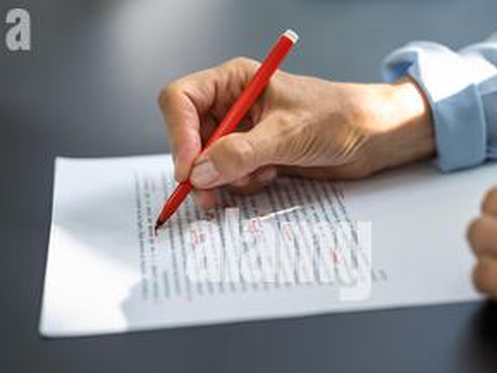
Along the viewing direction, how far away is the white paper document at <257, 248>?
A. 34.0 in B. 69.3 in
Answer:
A
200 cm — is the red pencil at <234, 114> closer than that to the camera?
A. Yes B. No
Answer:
A
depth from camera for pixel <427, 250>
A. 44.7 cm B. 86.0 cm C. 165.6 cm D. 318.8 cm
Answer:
B
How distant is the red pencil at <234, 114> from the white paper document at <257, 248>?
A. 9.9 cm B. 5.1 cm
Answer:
A
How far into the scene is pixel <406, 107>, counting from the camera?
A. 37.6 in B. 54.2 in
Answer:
A
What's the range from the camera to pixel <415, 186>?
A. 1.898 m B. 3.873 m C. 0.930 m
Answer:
C
